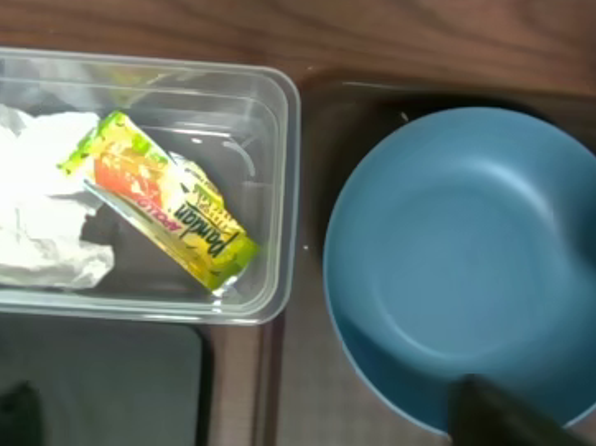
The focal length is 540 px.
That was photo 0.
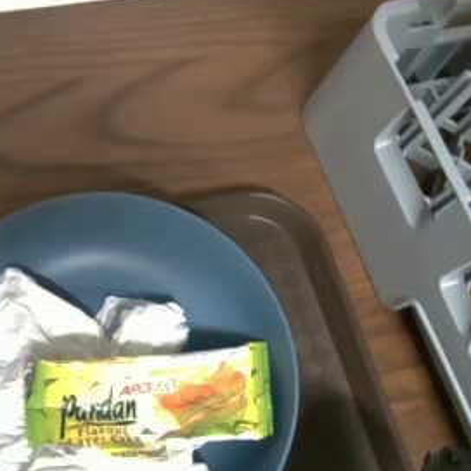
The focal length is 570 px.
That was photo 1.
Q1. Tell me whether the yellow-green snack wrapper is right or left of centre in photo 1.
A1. left

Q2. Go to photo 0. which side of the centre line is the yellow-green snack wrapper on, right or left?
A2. left

